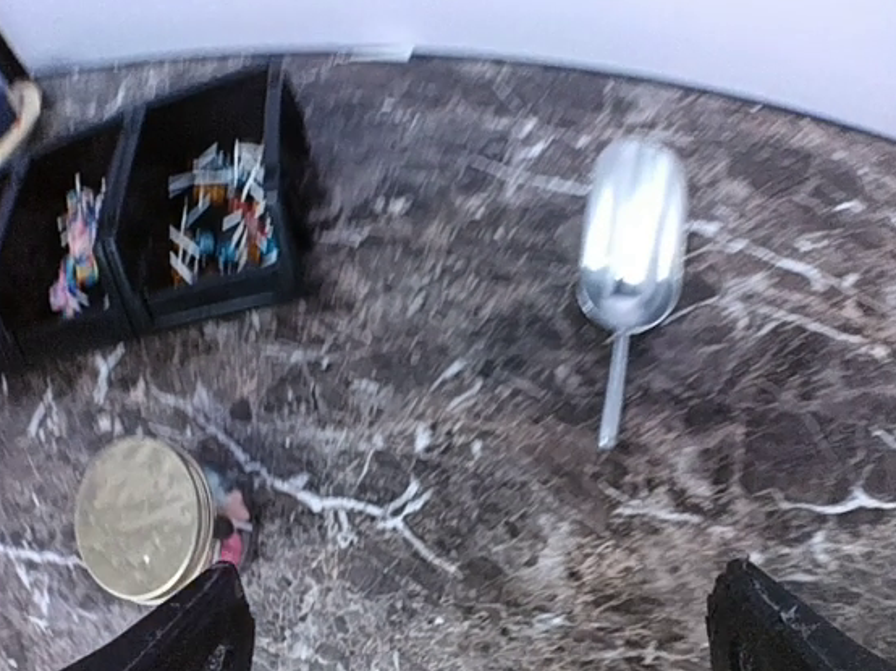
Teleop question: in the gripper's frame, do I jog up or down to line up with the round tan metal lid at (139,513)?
It's down in the gripper's frame.
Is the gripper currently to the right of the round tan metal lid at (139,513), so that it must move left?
Yes.
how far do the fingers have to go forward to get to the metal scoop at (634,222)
Around 23.1 cm to go.
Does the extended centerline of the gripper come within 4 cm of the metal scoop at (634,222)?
No.
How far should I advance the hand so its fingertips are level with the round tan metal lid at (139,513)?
9.9 cm ahead.
